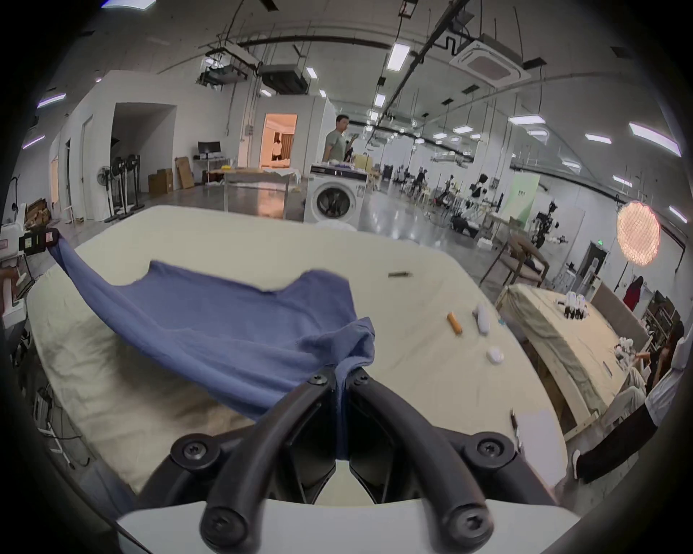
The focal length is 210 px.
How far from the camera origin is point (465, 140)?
19.764 ft

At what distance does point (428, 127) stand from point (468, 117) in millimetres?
1677

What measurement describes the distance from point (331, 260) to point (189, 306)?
1.566 feet

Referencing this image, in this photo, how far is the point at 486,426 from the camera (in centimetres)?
27.3

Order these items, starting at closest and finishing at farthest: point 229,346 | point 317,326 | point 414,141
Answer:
point 229,346
point 317,326
point 414,141

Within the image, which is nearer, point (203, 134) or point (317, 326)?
point (317, 326)

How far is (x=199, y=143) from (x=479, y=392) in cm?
682.5

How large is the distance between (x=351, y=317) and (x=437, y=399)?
0.26 meters

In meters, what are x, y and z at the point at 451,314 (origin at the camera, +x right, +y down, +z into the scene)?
(0.315, 0.111, 0.562)

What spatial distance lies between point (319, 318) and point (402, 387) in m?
0.23

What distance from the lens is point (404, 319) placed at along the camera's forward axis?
52.5 cm

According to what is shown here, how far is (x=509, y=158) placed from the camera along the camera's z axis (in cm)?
465.9

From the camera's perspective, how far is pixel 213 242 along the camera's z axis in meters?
0.69

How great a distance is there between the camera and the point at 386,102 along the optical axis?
5.64 metres

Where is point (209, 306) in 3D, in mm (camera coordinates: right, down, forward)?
(-321, 68, 411)

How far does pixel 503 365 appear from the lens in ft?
1.37

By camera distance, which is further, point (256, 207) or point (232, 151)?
point (232, 151)

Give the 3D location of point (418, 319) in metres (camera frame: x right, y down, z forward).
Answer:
(0.197, 0.114, 0.534)

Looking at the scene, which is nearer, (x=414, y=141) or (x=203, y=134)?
(x=203, y=134)

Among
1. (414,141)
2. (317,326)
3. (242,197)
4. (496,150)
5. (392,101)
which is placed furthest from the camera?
(414,141)

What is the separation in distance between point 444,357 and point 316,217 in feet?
6.48

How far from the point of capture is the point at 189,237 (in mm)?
693

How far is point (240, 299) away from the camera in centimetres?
45.0
